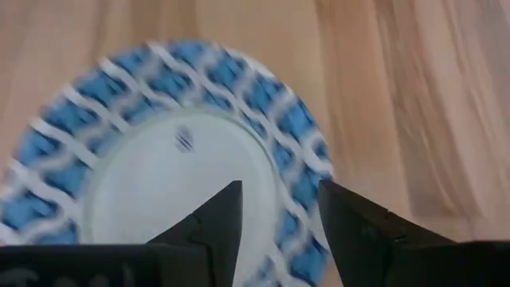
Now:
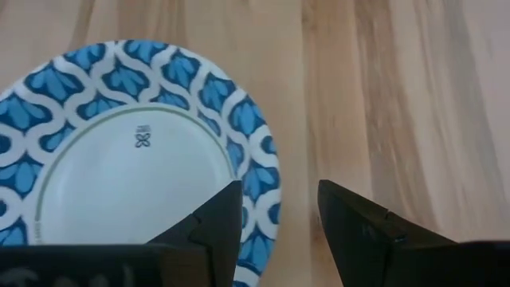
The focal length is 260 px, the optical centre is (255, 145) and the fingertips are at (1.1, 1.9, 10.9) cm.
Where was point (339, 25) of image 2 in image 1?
[357, 8]
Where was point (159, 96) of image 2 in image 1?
[203, 98]
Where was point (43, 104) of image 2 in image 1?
[92, 109]
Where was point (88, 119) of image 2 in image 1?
[133, 122]
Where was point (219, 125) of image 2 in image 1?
[265, 127]
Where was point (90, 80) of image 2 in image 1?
[135, 82]
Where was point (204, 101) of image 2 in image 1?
[249, 103]
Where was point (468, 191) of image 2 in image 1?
out of view
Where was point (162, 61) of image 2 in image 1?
[207, 62]
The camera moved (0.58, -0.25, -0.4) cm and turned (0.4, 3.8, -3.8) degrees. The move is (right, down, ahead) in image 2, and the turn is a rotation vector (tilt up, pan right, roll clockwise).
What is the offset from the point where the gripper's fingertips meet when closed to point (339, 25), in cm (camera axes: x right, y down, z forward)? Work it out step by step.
Same point in image 1: (357, 8)
Lens distortion: small
With the camera's turn undone = (357, 8) rotated by (-0.4, -3.8, 3.8) degrees = (346, 20)
Parallax in x = 346 − 339 = 7 px, too small to triangulate
Depth ≈ 20.8 cm
Right of the camera = (x − centre x) × depth / focal length = (339 − 255) × 20.8 / 260 = 6.7 cm
Down from the camera = (y − centre y) × depth / focal length = (25 − 145) × 20.8 / 260 = -9.6 cm
From the fingertips = (right, down, depth) − fingertips = (6.7, -9.6, 20.8) − (1.1, 1.9, 10.9) = (5.6, -11.5, 9.9) cm
If I closed now, would that point be between the fingertips? no
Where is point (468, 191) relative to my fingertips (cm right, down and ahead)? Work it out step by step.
Same point in image 1: out of view, so can't triangulate
Depth ≈ 17.2 cm
Right of the camera ≈ 14.3 cm
Down from the camera ≈ 3.1 cm
From the fingertips = (right, down, depth) − fingertips = (14.3, 3.1, 17.2) − (1.1, 1.9, 10.9) = (13.2, 1.2, 6.3) cm
If I closed now, would that point be between the fingertips? no
